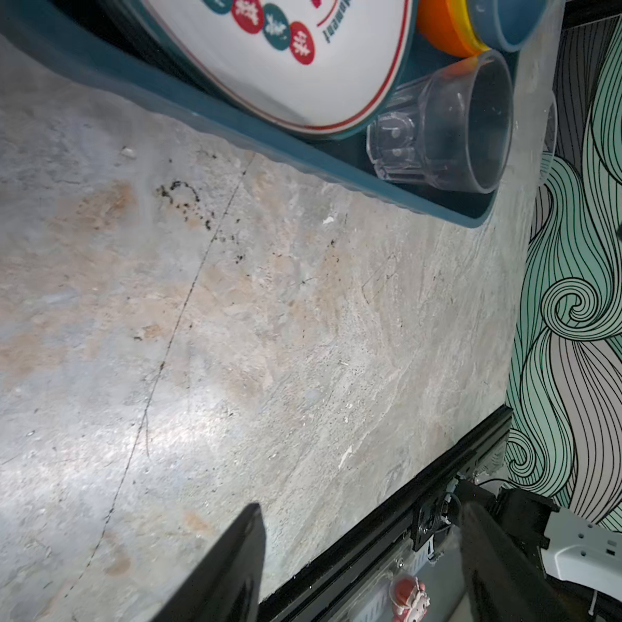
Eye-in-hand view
| gripper translation to the orange bowl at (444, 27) | Right by 6 cm, up by 15 cm, forward by 25 cm. |
